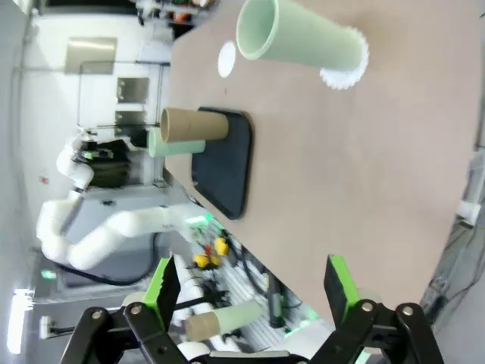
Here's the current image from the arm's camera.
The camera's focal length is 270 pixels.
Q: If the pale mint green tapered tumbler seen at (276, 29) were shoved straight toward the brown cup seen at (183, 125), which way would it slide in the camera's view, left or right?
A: Left.
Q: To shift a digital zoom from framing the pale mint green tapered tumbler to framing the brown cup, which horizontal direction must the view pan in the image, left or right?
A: Left.
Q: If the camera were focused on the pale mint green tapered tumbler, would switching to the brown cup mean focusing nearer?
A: No.
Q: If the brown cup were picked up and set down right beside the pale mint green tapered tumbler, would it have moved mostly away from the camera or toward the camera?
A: Toward the camera.
